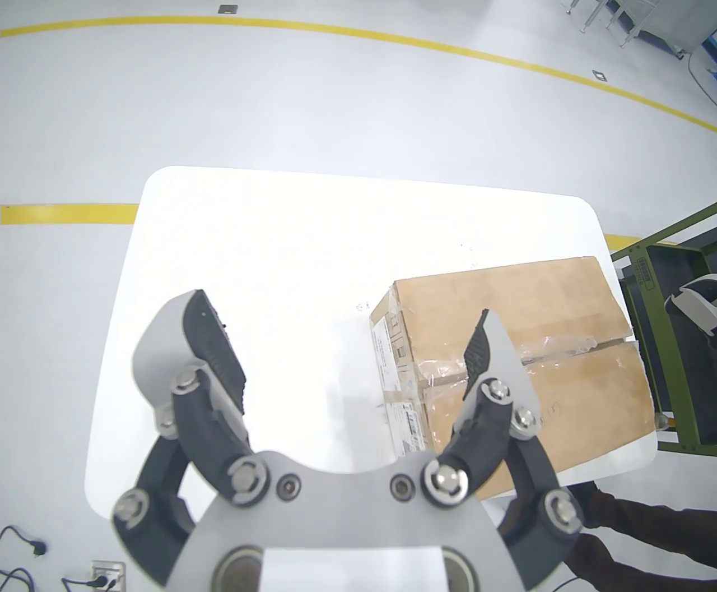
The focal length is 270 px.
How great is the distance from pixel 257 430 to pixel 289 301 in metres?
0.207

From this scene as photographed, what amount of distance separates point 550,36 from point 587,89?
672 millimetres

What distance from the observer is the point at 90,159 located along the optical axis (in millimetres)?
1146

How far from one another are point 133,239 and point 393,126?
4.769ft

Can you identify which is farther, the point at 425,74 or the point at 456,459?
the point at 425,74

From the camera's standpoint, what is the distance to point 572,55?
2.001 meters

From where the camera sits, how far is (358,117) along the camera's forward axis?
1.435 meters

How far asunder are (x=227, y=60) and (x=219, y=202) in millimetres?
1577

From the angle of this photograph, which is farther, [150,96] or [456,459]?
[150,96]

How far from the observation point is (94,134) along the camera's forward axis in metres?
1.187

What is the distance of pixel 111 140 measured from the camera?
46.86 inches

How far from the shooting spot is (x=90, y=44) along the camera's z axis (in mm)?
1359

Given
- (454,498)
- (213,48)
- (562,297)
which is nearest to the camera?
(454,498)

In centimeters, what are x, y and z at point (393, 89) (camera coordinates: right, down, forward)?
(26.8, -124.8, 154.2)

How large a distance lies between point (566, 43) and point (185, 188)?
3.364m

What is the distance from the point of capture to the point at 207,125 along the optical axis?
1288mm

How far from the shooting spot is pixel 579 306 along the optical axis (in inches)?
13.14

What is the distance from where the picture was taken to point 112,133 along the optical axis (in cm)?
120.2

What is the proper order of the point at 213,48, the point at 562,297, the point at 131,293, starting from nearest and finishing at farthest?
the point at 562,297 < the point at 131,293 < the point at 213,48

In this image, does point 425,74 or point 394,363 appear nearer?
point 394,363

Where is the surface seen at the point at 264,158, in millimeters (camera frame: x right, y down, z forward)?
(-409, -682, 1276)

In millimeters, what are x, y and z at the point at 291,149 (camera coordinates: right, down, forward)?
(-287, -743, 1313)

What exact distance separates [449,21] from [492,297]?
2664 mm
